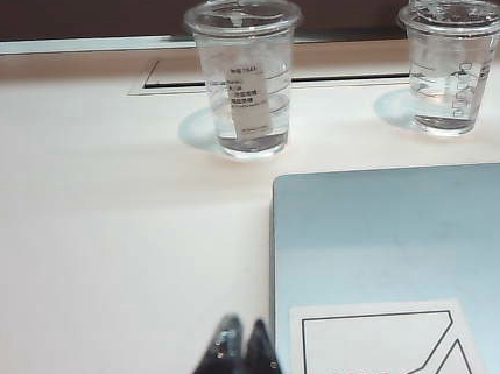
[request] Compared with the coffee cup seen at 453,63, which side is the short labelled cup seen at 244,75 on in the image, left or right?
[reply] left
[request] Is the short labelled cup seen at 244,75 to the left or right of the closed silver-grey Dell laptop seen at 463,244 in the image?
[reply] left
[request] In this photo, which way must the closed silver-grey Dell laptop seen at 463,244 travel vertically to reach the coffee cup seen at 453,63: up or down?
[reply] up
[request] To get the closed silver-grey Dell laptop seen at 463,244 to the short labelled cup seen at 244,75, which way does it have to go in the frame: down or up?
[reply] up
